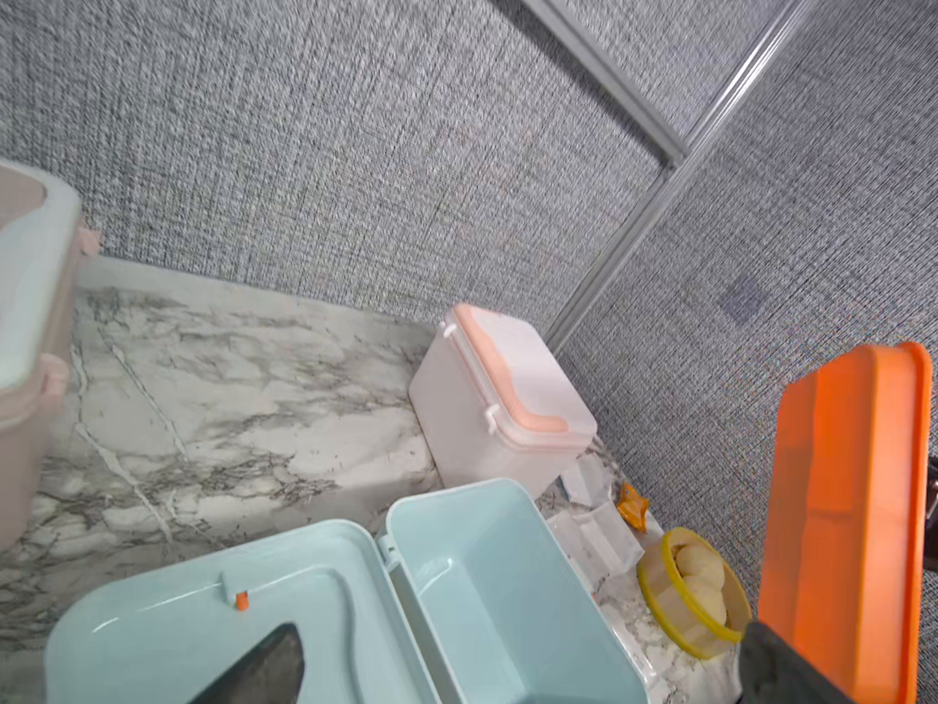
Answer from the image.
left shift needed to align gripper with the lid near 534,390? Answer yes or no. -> No.
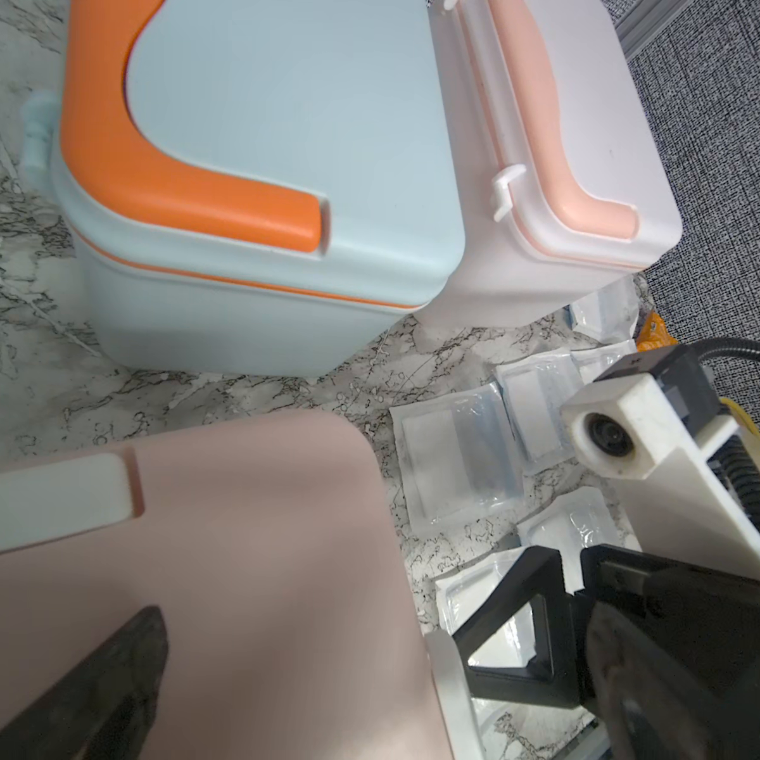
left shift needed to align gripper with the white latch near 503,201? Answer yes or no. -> No.
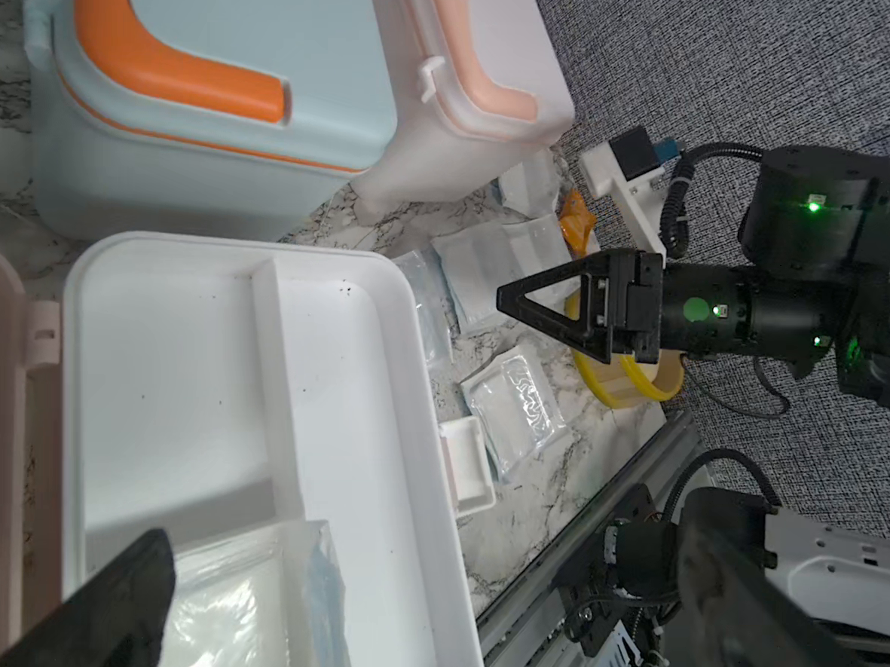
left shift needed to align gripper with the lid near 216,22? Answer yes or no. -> Yes.
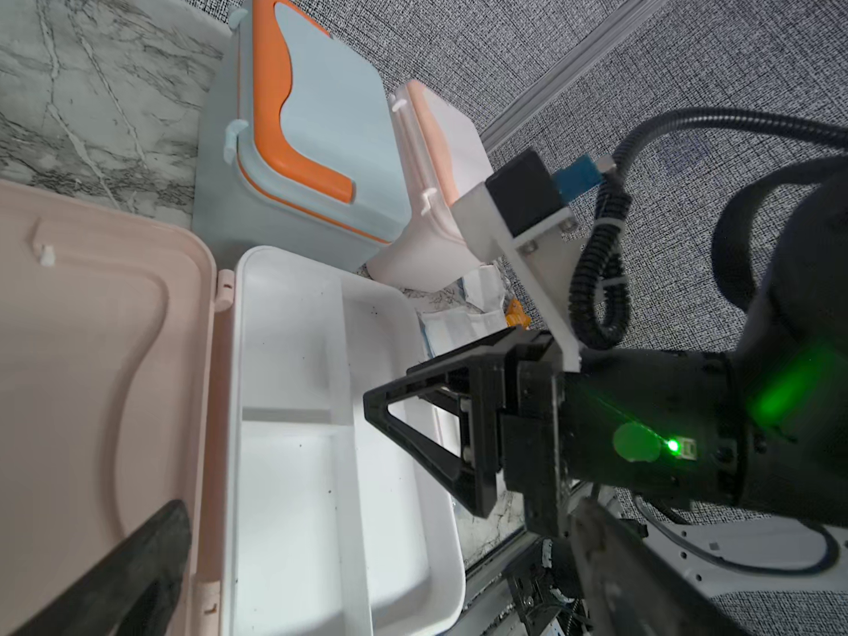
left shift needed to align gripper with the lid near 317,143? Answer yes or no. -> Yes.
